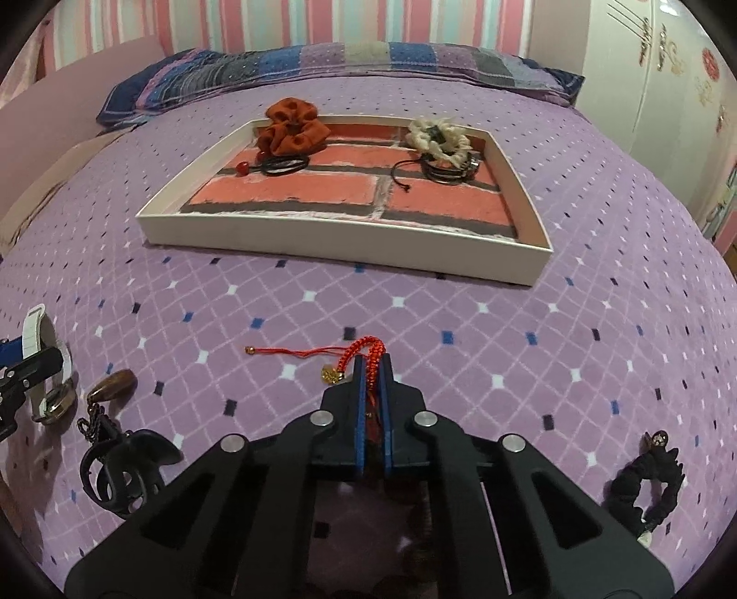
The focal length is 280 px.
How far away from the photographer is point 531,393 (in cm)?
12.4

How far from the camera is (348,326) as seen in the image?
0.15 meters

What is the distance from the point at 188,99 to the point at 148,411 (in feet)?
4.08

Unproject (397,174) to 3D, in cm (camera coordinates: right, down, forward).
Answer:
(2.9, -12.0, 26.9)

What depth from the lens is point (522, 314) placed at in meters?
0.16

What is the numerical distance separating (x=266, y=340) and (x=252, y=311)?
0.93 inches

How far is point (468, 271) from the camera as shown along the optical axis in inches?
6.92

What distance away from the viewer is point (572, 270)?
0.18 meters

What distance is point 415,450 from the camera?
0.06 meters

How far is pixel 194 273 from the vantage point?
7.03 inches

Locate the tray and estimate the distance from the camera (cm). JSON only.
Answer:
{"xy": [341, 244], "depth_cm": 17.7}

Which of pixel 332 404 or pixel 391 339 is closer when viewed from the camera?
pixel 332 404

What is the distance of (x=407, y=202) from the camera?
23.6 centimetres

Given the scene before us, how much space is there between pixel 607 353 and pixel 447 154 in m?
0.25

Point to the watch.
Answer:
[32, 333]

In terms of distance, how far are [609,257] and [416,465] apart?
0.27m

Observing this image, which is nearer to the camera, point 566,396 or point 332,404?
point 332,404

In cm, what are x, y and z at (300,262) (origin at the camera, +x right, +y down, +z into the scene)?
(-4.5, -2.1, 18.6)

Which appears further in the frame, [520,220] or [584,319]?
[520,220]

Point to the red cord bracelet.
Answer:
(364, 352)
